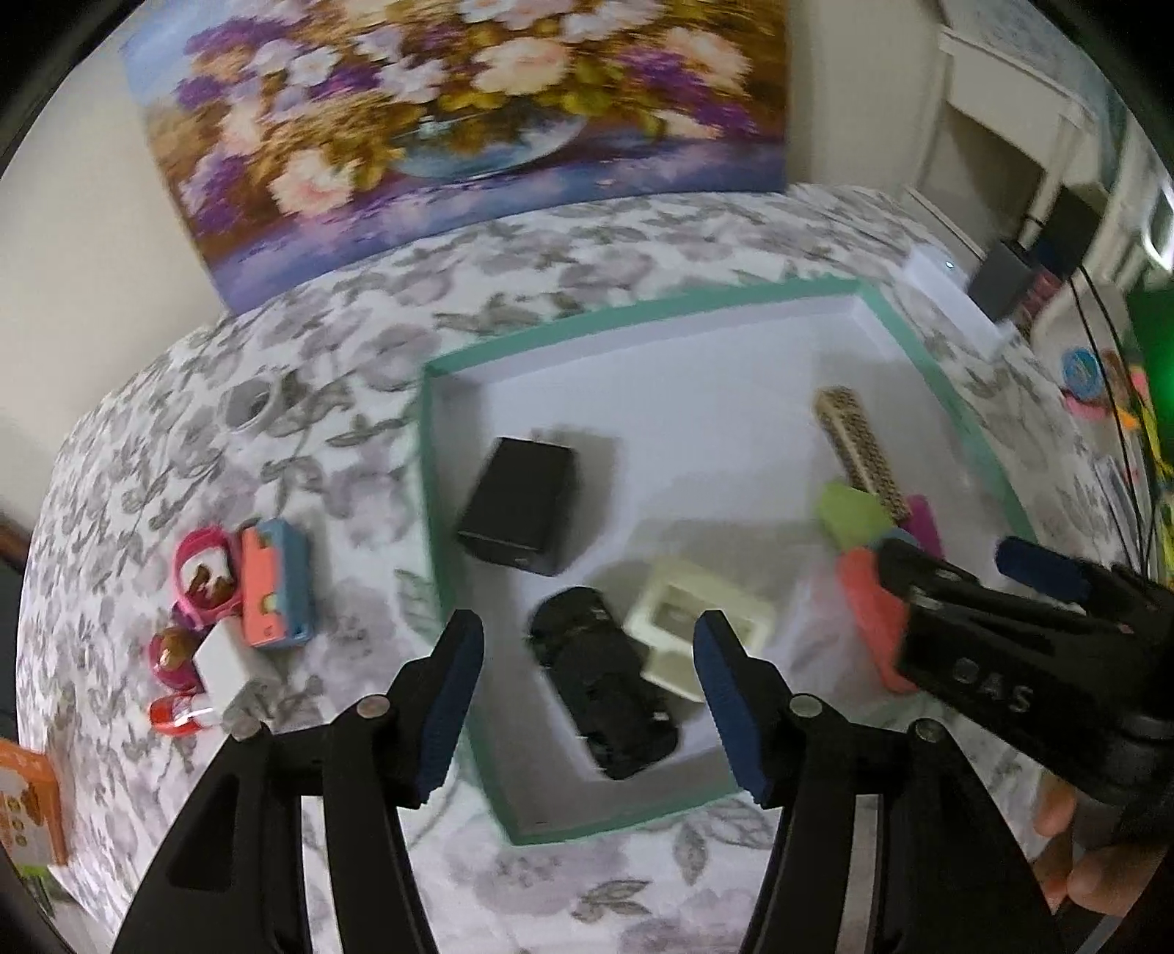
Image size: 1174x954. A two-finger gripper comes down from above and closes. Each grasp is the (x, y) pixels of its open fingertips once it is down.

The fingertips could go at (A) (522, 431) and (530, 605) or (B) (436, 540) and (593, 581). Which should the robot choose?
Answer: A

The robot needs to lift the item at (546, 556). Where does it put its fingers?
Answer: [[464, 498], [594, 525]]

